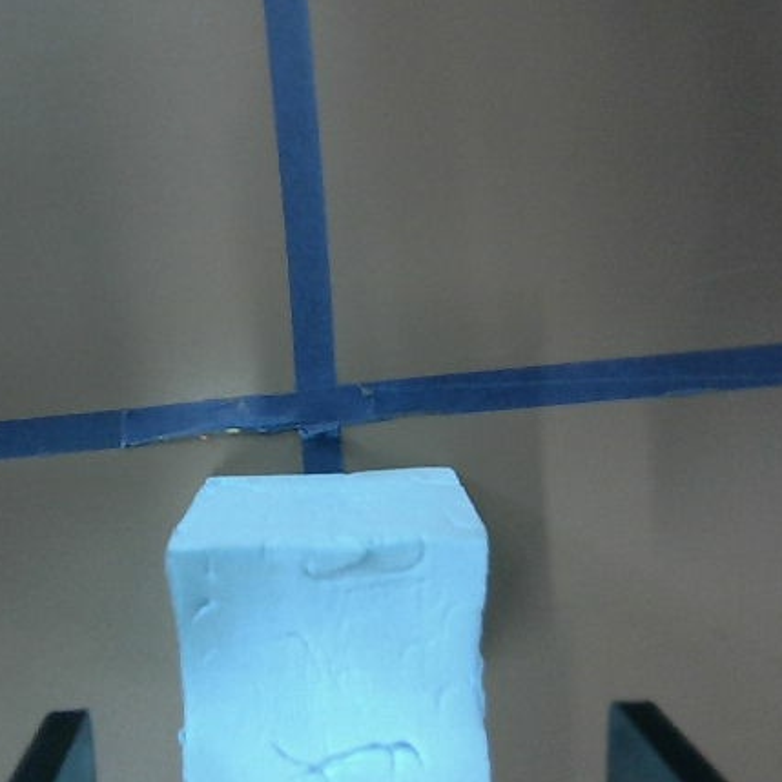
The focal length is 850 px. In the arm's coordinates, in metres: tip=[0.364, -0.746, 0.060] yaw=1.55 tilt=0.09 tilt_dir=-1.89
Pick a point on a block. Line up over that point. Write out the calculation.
Block: pixel (329, 591)
Spot straight below the gripper: (345, 724)
Offset right in the image ≈ -0.003 m
Offset up in the image ≈ 0.027 m
Image right, in the arm's axes = (cos(yaw), sin(yaw)) = (cos(1.55), sin(1.55)) = (0.021, 1.000)
Image up, in the arm's axes = (-sin(yaw), cos(yaw)) = (-1.000, 0.021)
Move = offset right × image right + offset up × image up = -0.003 × (0.021, 1.000) + 0.027 × (-1.000, 0.021) = (-0.027, -0.002) m
Goal = tip + move = (0.364, -0.746) + (-0.027, -0.002) = (0.337, -0.748) m
Distance to move = √((-0.027)² + (-0.002)²) = 0.027 m
Already lined up (within 0.02 m)? 0.027 ≥ 0.02, so no
